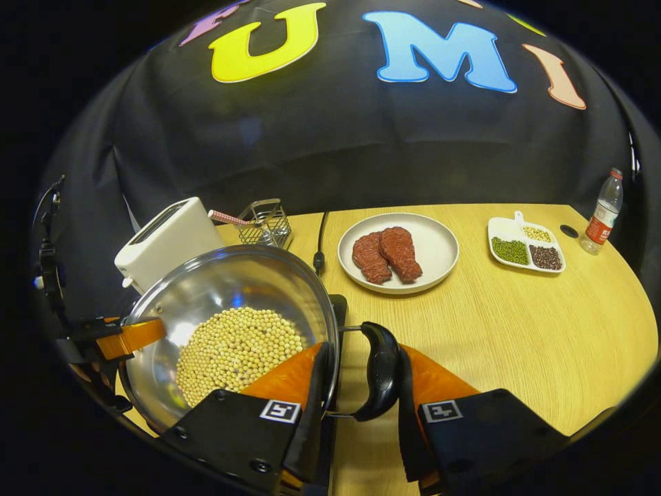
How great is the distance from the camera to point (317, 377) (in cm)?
9.4

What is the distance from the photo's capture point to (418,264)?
32.5cm

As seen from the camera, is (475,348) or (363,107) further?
(363,107)

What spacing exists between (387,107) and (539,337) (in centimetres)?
55.1

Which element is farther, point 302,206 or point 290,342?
point 302,206

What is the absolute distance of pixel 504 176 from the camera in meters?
0.41

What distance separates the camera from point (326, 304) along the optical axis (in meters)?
0.15

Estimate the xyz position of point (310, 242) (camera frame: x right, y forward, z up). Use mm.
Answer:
(-40, 447, 13)

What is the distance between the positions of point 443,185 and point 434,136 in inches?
5.52

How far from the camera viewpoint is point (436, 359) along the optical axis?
0.21 m

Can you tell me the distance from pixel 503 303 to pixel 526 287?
0.06 metres

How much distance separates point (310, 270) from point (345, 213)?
362mm

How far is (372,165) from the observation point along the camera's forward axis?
47.6cm

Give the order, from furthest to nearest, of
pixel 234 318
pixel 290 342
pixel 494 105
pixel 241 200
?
pixel 241 200
pixel 494 105
pixel 234 318
pixel 290 342

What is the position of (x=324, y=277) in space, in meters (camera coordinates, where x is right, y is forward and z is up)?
(-0.010, 0.366, -0.056)

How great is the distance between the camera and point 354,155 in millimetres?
467

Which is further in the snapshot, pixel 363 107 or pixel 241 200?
pixel 241 200

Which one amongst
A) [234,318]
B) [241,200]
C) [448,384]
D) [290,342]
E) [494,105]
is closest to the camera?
[448,384]

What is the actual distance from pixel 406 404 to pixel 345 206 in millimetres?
530

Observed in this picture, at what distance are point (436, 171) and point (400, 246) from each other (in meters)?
0.26

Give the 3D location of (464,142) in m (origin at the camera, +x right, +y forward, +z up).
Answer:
(0.297, 0.388, 0.283)

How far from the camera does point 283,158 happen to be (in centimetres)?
49.7

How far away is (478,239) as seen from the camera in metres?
0.36
